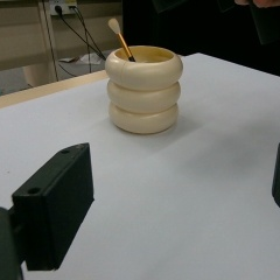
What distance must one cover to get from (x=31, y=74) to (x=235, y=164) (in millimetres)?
2038

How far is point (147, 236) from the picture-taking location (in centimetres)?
22.2

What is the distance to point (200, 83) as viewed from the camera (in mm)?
516

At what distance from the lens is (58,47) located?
5.389 ft

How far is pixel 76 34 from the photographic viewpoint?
1651mm

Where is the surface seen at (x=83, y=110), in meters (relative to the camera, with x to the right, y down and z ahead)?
(-0.089, -0.048, 0.414)

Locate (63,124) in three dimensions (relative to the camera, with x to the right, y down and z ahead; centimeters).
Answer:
(-10.9, -2.3, 37.8)

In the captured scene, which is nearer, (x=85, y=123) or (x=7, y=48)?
(x=85, y=123)

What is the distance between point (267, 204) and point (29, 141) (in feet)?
0.971

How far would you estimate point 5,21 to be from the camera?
56.49 inches

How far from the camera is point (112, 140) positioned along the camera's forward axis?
344 mm

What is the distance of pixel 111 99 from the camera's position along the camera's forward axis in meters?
0.345

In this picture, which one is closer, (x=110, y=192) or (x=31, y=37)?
(x=110, y=192)

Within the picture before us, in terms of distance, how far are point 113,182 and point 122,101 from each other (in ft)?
0.356

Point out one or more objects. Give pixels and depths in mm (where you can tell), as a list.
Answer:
- small brush [122, 40]
- cream ribbed pot [144, 89]: 311 mm

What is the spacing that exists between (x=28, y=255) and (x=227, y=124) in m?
0.354

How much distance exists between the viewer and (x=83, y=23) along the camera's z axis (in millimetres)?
1621

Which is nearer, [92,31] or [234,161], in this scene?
[234,161]
